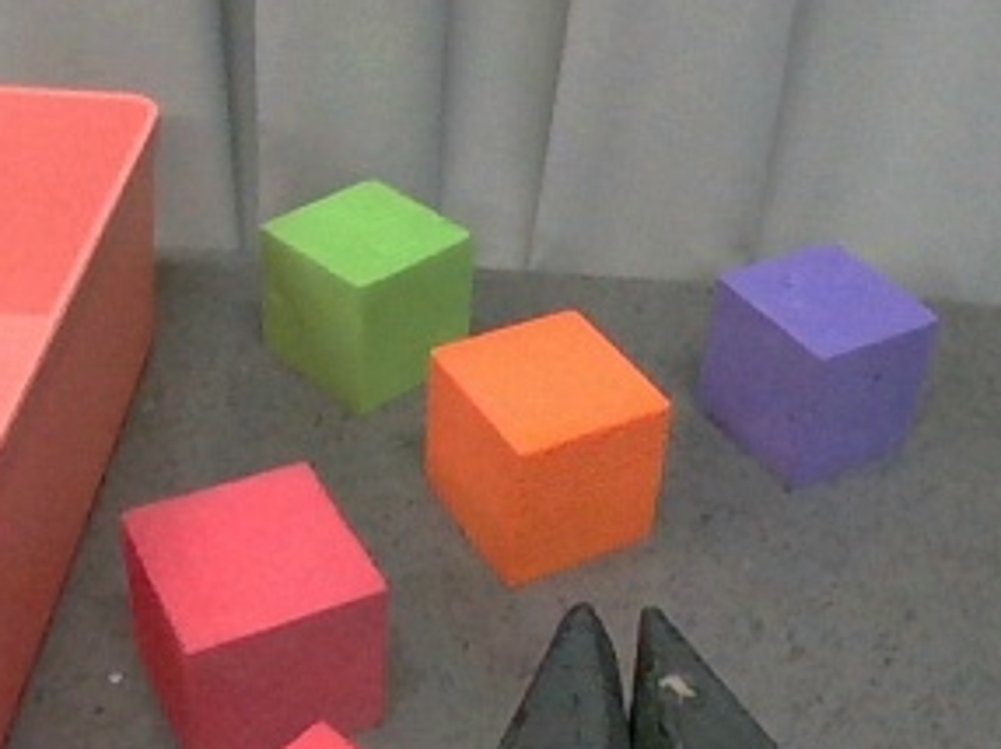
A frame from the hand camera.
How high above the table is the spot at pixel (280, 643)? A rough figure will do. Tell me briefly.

Its height is 2 inches.

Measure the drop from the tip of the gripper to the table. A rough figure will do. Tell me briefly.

I'd estimate 10 inches.

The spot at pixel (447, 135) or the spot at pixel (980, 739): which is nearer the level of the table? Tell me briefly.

The spot at pixel (980, 739) is lower.

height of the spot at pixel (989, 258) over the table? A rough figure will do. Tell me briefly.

It's 1 inch up.

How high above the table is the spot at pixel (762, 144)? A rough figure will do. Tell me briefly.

It's 3 inches up.

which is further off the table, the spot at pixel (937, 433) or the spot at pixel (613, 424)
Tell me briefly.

The spot at pixel (613, 424) is higher.

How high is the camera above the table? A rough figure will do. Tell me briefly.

The camera is at 13 inches.

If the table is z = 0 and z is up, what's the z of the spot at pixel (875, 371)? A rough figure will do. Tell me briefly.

Its height is 2 inches.

